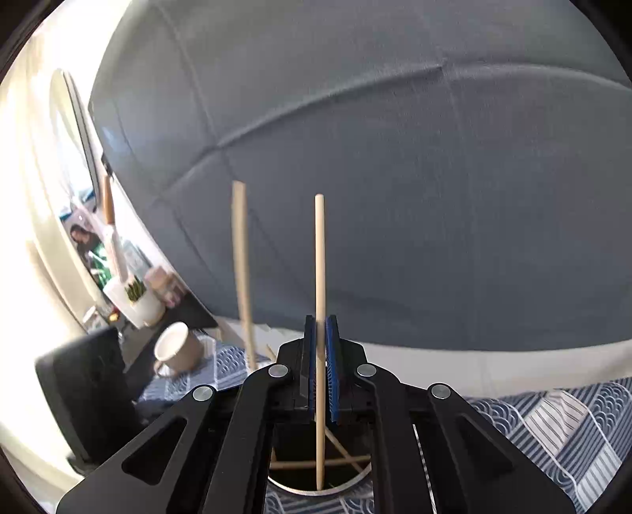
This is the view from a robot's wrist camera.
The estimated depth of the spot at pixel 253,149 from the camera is 19.6 cm.
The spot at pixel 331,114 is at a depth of 14.8 cm.
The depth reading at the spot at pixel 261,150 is 19.4 cm.
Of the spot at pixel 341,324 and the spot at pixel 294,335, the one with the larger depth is the spot at pixel 294,335.
